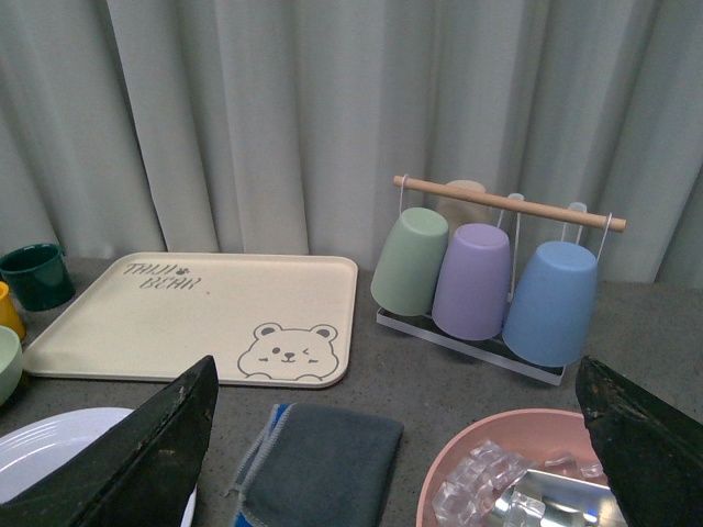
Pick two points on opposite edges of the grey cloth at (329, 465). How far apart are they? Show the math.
Physical span ≈ 13.3 cm
Edge pixels: (241, 465), (391, 465)
Span in the image = 391 - 241 = 150 px
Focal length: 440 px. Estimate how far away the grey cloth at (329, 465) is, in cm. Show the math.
Distance from the camera = focal length × physical span / span in the image = 440 × 13.3 / 150 = 39.0 cm
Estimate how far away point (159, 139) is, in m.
0.586
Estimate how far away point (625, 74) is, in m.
0.539
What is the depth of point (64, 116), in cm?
59.0
